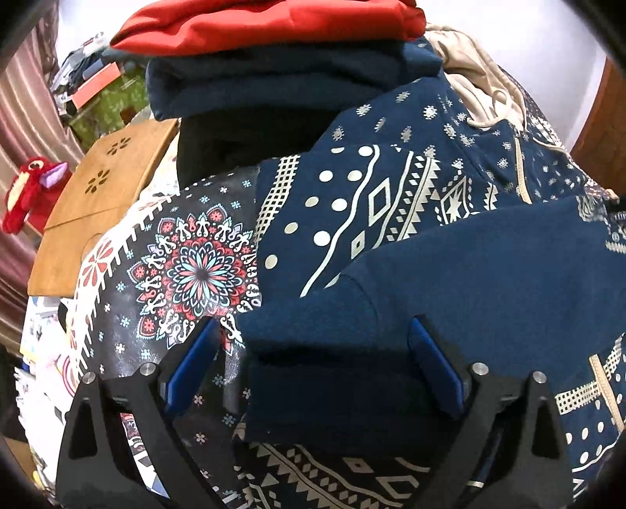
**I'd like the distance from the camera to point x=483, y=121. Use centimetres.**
17.8 cm

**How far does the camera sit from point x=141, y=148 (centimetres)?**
40.3 cm

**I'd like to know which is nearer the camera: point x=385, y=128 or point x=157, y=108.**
Point x=385, y=128

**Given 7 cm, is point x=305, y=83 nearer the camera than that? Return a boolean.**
False

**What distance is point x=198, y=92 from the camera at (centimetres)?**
14.7 cm

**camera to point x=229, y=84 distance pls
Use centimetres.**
14.3 cm

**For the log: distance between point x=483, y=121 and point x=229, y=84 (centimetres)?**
24.6 cm

